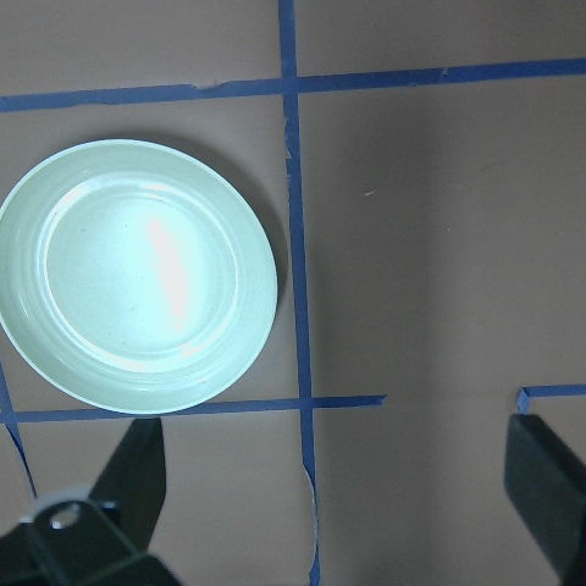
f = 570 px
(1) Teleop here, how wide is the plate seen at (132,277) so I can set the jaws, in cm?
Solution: 19.6
